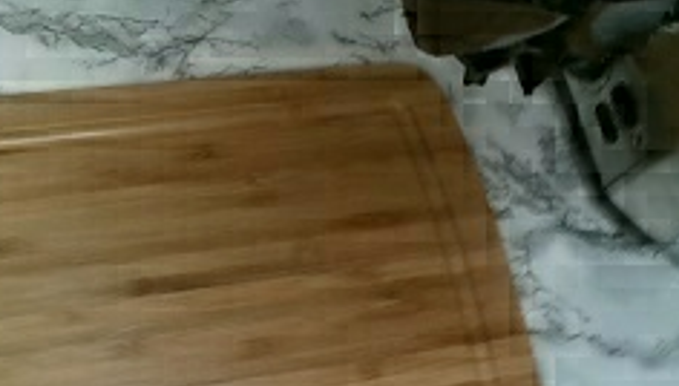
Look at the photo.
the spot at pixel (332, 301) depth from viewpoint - 13.5 in.
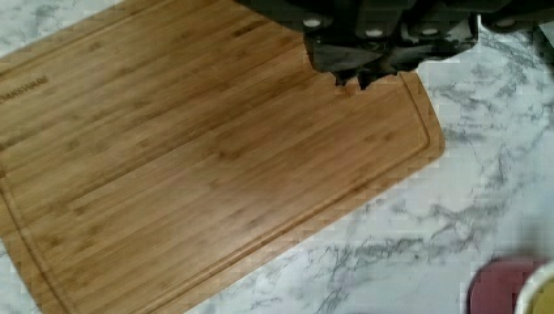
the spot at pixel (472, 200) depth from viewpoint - 16.5 in.
